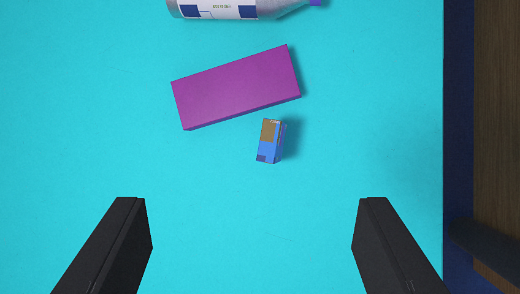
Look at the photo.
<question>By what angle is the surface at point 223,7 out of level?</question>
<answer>54 degrees.</answer>
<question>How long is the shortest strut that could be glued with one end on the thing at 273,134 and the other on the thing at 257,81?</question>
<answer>0.8 inches.</answer>
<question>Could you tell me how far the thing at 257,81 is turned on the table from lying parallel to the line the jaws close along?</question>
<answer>16 degrees.</answer>
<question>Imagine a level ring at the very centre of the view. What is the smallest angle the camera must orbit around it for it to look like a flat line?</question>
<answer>81 degrees.</answer>
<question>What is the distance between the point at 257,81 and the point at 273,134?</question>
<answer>3.7 inches.</answer>
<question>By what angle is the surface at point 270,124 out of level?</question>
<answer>0 degrees.</answer>
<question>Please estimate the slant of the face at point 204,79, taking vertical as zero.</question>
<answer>90 degrees.</answer>
